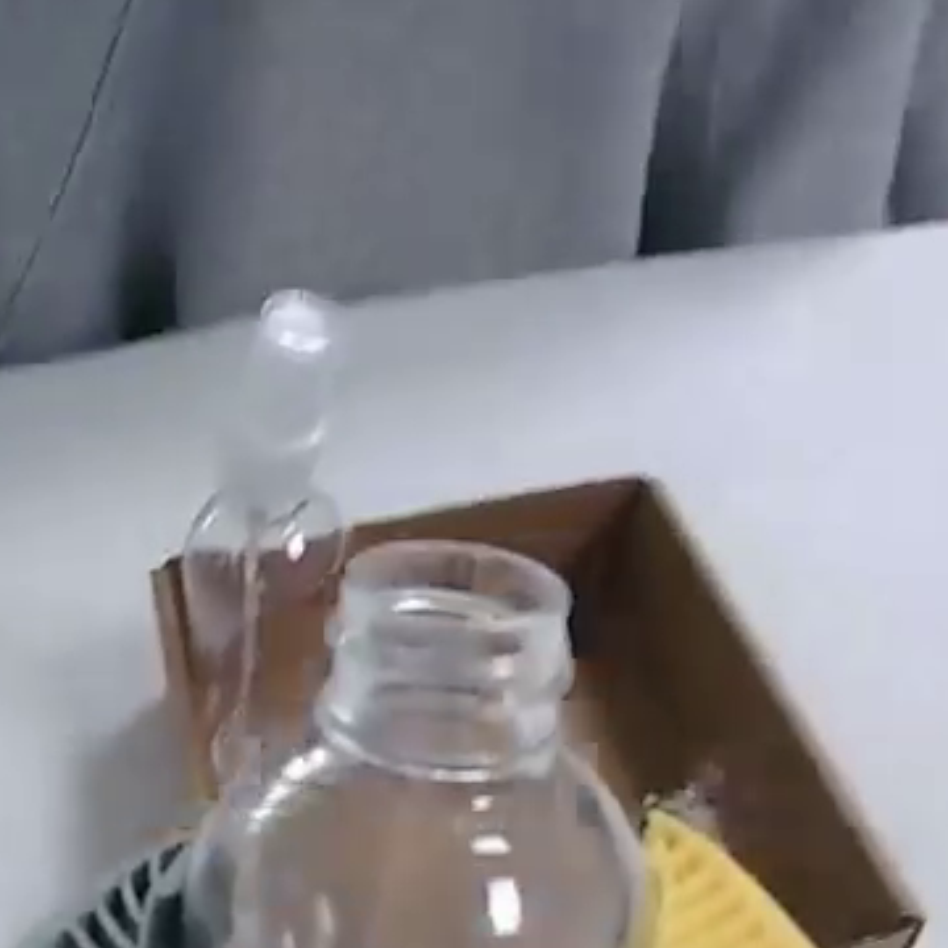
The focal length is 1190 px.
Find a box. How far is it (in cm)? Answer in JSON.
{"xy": [675, 707], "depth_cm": 35.1}
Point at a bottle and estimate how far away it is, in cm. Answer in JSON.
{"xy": [412, 907], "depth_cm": 10.2}
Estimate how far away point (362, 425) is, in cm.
43.9
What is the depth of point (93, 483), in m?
0.422
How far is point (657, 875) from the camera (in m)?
0.115
